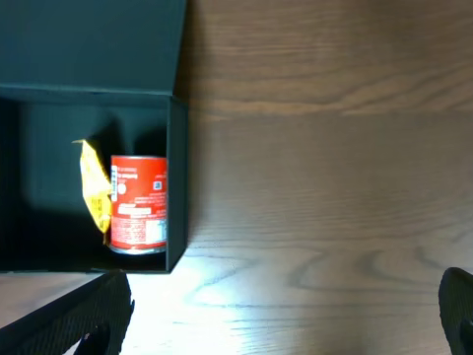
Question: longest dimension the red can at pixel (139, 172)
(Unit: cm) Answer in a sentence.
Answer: The estimate for the length of the red can at pixel (139, 172) is 10.0 centimetres.

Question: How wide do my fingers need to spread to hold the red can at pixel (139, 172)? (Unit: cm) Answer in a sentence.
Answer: From the image, the width of the red can at pixel (139, 172) is estimated at 5.3 centimetres.

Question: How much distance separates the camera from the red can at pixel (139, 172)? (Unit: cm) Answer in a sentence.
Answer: The red can at pixel (139, 172) is at a depth of 32.5 centimetres.

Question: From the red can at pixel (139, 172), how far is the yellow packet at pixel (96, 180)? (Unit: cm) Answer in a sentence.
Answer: The estimated distance from the yellow packet at pixel (96, 180) to the red can at pixel (139, 172) is 6.1 centimetres.

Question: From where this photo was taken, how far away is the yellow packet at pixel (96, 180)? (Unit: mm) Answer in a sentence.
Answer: In this image, the depth of the yellow packet at pixel (96, 180) is roughly 346 millimetres.

